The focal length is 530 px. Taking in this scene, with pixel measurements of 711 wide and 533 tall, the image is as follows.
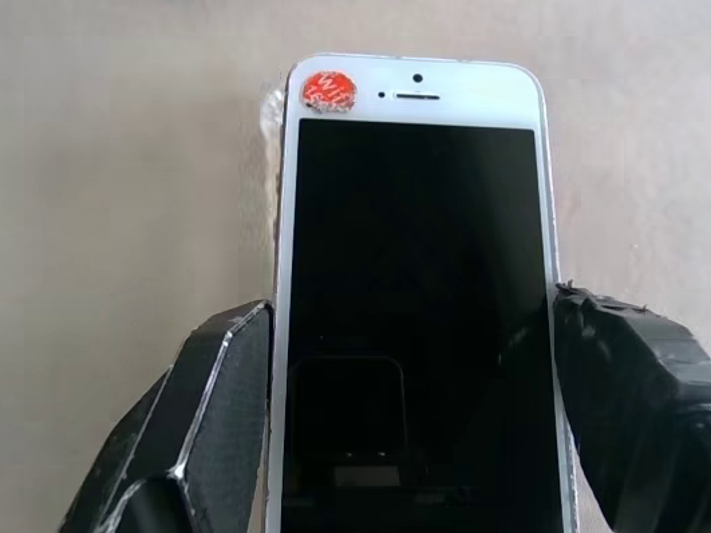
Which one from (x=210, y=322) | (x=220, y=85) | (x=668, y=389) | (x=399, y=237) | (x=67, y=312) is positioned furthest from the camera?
(x=220, y=85)

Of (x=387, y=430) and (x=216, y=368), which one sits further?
(x=387, y=430)

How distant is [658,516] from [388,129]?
8.4cm

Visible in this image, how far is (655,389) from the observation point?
0.065 m

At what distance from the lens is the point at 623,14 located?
0.173m

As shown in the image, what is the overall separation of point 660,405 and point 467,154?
6.6 cm

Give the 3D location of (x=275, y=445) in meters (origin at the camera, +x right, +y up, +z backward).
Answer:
(-0.014, -0.031, -0.093)

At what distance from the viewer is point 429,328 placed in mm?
100

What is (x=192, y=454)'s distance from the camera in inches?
2.36

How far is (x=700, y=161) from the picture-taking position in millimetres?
153

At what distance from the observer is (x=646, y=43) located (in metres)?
0.169

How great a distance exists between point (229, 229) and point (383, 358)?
62 millimetres

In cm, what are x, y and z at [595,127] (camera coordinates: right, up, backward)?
(7.2, 4.1, -15.6)

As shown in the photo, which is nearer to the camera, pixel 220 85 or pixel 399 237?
pixel 399 237

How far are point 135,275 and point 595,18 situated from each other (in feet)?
0.535

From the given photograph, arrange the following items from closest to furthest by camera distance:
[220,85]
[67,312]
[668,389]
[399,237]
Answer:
[668,389], [399,237], [67,312], [220,85]

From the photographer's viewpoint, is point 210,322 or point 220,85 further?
point 220,85

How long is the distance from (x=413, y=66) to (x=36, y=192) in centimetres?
10.2

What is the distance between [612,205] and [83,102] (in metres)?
0.153

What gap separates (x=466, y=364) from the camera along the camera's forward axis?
97 mm

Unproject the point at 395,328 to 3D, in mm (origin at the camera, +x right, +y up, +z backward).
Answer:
(8, -12, -99)

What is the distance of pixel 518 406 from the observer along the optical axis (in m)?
0.095

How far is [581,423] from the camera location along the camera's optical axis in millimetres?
88
